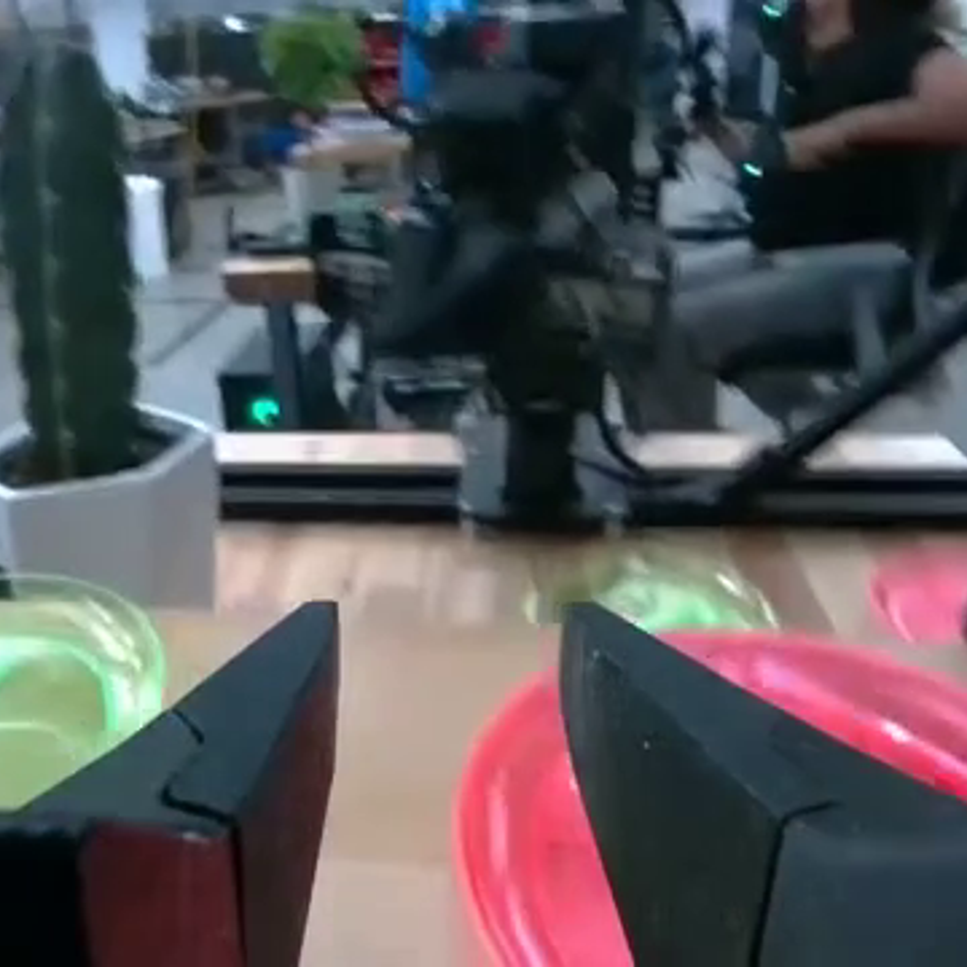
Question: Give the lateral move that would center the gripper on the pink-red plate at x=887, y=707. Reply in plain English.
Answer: The off-center distance of the pink-red plate at x=887, y=707 from the gripper centerline is 13.0 cm to the right.

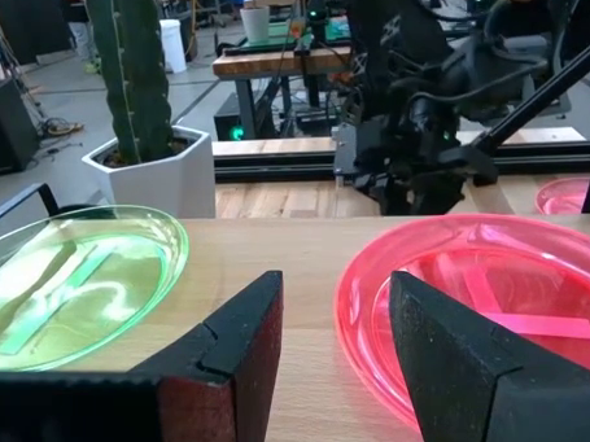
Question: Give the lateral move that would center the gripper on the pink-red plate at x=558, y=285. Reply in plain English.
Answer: The off-center distance of the pink-red plate at x=558, y=285 from the gripper centerline is 12.6 cm to the right.

